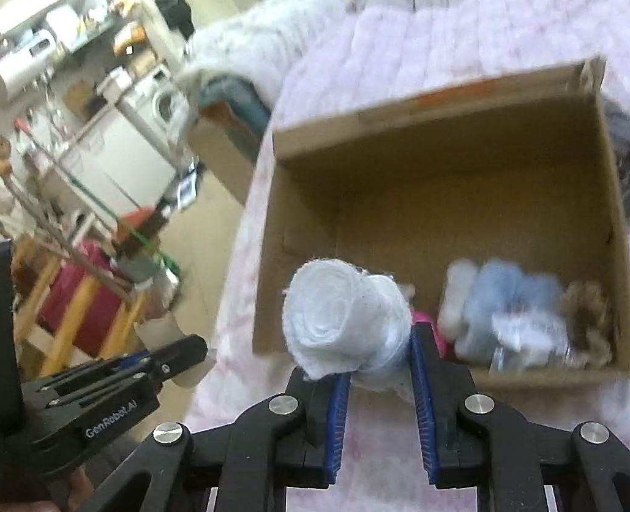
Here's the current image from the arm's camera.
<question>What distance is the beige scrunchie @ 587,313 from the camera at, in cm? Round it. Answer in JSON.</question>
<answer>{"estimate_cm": 22}</answer>
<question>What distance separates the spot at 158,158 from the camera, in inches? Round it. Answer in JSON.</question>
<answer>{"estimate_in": 108}</answer>
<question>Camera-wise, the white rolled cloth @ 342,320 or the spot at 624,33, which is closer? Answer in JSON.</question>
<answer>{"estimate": "white rolled cloth @ 342,320"}</answer>
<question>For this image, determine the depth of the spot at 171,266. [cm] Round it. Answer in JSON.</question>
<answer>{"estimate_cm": 179}</answer>
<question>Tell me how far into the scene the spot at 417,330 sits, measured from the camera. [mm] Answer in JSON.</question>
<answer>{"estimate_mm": 111}</answer>
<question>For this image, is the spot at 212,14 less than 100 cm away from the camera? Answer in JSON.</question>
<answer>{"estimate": false}</answer>
